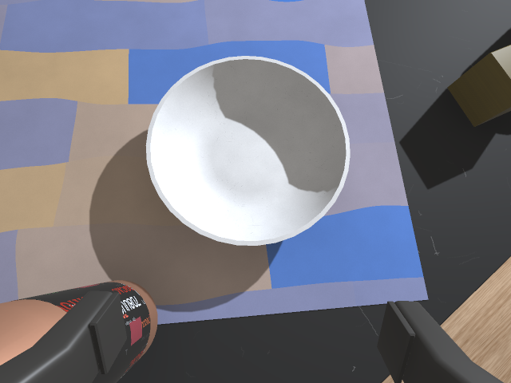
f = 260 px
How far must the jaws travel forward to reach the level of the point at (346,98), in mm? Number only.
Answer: 174
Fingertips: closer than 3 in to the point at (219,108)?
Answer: Nope.
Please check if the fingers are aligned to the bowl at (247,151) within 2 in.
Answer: Yep.
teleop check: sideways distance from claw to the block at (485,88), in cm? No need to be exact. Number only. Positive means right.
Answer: 19
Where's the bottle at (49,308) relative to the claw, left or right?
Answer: left
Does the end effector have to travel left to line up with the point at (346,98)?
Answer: Nope.
